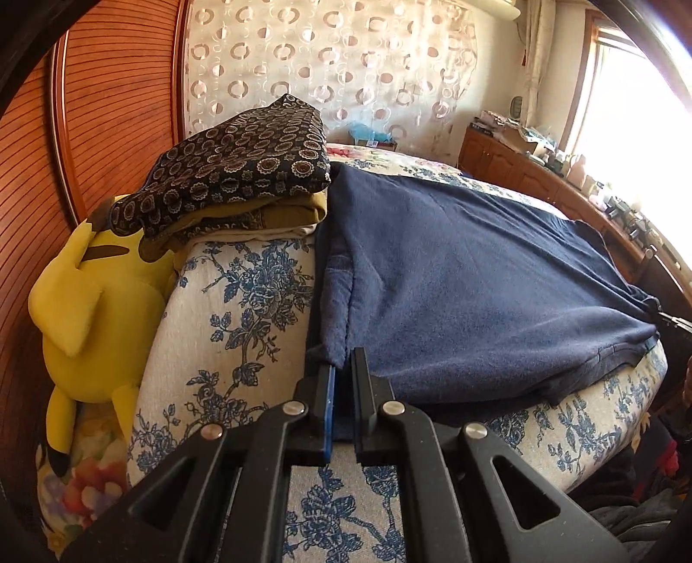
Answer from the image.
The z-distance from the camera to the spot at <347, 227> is 19.6 cm.
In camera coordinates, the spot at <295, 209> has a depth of 19.3 cm.
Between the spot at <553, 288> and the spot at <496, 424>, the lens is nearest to the spot at <496, 424>.
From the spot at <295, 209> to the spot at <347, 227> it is 4.2 cm.
